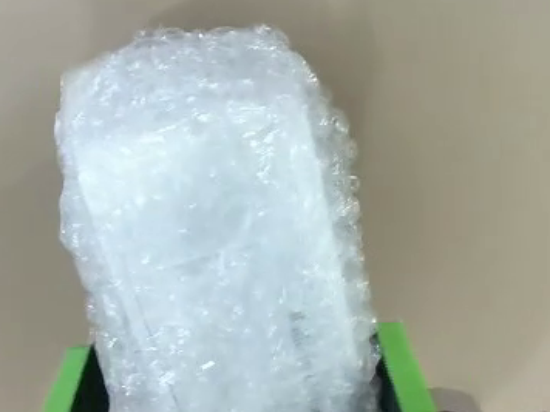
Q1. Less than 20 centimeters between the lens and the point at (357, 306)?
A. No
B. Yes
A1. B.

Q2. i need the depth for the wrapped clock located at (213, 266)
A. 7.1 centimeters
B. 10.8 centimeters
C. 4.7 centimeters
D. 3.1 centimeters
A2. B.

Q3. Tell me which of the point at (305, 368) and the point at (37, 266) is more distant from the lens.
A. the point at (37, 266)
B. the point at (305, 368)
A3. A.

Q4. Could you check which is nearer to the camera, the point at (374, 136) or the point at (227, 335)?
A. the point at (374, 136)
B. the point at (227, 335)
A4. B.

Q5. What's the range from the camera to the point at (17, 343)?
A. 39.1 centimeters
B. 22.3 centimeters
A5. B.

Q6. Report the point-to-point distance between the point at (357, 306) and the wrapped clock located at (213, 266).
A. 3.2 centimeters
B. 1.5 centimeters
C. 7.1 centimeters
A6. A.

